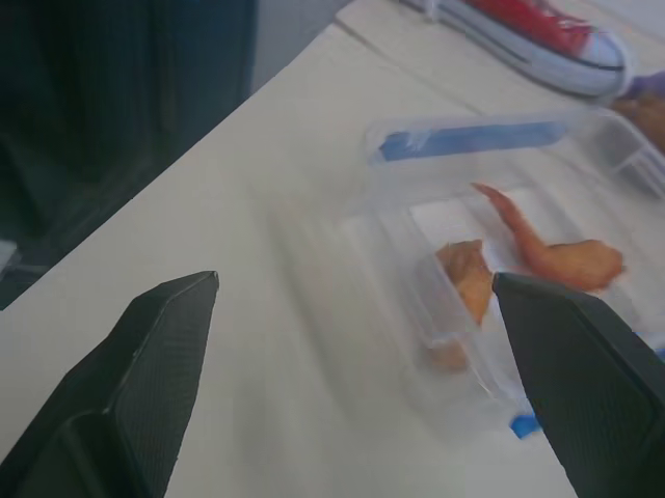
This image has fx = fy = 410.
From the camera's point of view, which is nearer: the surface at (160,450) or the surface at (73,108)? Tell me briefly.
The nearer one is the surface at (160,450).
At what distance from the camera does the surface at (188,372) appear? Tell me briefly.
Somewhere near 82 millimetres.
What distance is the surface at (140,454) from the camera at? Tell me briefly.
61 millimetres, roughly.
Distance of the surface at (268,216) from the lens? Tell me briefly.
Estimated at 232 millimetres.
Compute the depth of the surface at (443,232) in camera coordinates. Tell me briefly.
248 millimetres or so.
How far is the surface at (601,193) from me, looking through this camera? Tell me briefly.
The surface at (601,193) sits about 310 millimetres away.
